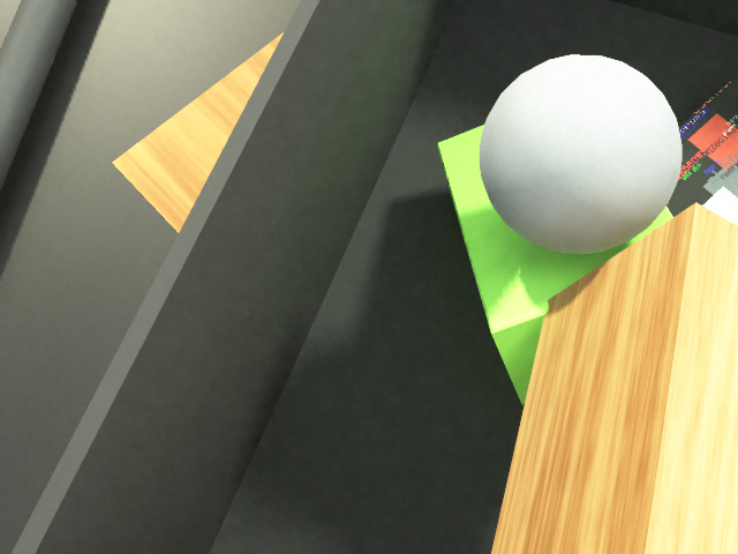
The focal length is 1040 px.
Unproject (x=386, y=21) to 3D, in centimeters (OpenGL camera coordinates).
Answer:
(0.7, 10.1, -41.1)

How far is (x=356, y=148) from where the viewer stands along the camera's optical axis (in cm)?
43.3

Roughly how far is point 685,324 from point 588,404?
0.128 ft

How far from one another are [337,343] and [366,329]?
14mm

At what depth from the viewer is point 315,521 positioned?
0.43m

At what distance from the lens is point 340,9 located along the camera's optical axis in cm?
35.0

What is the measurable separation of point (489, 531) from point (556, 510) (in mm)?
142

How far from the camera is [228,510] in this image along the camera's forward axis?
43.0cm

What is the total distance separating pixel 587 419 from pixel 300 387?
0.18 meters

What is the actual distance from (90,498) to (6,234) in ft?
0.80

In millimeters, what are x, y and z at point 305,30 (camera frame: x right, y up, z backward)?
(-20, 76, -323)

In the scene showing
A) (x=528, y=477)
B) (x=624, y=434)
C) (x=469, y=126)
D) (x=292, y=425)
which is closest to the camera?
(x=624, y=434)

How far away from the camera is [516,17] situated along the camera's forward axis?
1.720 ft

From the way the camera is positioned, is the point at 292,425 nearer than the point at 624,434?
No

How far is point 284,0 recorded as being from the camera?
539 mm

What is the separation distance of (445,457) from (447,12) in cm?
22.1

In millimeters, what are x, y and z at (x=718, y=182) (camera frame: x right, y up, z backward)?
(152, 41, -451)

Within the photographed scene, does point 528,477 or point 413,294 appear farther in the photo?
point 413,294

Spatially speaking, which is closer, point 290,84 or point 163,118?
point 290,84

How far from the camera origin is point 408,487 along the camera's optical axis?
0.43 metres

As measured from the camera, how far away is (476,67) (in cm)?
51.3

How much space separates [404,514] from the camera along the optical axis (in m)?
0.43

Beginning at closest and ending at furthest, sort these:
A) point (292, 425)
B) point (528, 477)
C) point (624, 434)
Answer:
1. point (624, 434)
2. point (528, 477)
3. point (292, 425)
